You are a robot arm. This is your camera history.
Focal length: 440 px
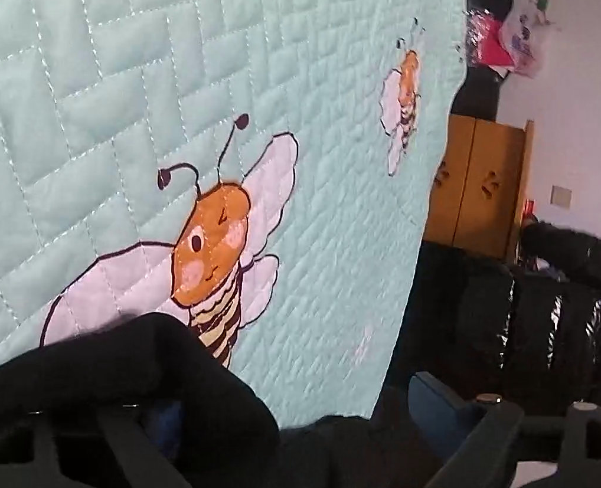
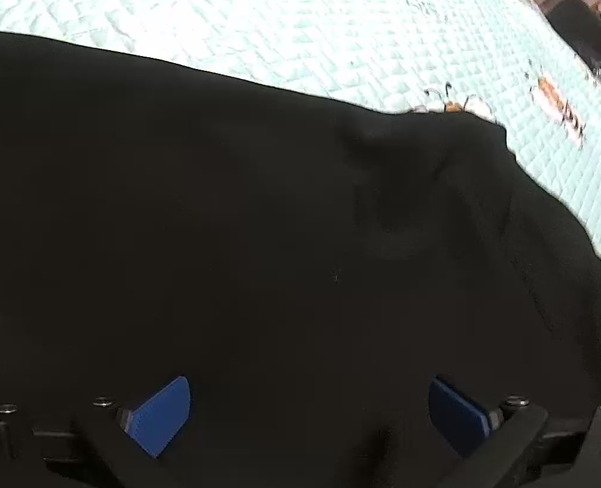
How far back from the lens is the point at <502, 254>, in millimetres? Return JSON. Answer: {"value_mm": 235}
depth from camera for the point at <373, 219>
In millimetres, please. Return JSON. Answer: {"value_mm": 206}
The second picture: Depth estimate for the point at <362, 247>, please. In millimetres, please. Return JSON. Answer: {"value_mm": 197}
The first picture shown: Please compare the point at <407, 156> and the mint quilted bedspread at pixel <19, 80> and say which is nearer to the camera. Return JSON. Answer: {"value": "mint quilted bedspread at pixel <19, 80>"}
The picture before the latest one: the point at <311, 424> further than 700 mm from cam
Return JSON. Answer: {"value": false}
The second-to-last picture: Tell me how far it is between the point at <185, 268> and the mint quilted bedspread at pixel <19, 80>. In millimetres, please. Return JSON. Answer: {"value_mm": 88}
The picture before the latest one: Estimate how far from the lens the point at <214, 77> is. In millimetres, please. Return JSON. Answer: {"value_mm": 140}
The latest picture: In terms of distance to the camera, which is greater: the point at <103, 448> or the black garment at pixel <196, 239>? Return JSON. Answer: {"value": "black garment at pixel <196, 239>"}
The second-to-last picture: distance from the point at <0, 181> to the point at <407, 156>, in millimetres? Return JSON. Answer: {"value_mm": 436}
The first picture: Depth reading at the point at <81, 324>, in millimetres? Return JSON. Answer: {"value_mm": 107}
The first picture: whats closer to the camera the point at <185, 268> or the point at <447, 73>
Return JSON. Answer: {"value": "point at <185, 268>"}
